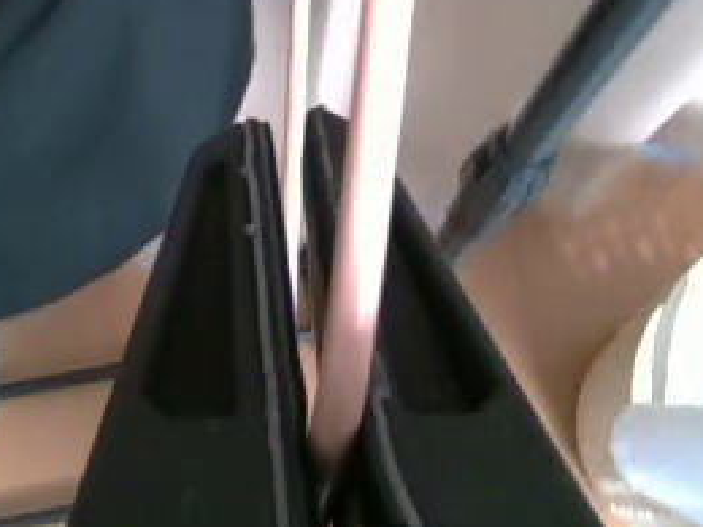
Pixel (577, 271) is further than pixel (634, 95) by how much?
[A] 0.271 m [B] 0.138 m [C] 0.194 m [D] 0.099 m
[A]
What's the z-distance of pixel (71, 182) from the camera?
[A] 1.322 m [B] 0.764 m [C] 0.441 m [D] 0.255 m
[C]
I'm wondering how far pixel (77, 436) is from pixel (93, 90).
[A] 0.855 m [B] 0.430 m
[A]
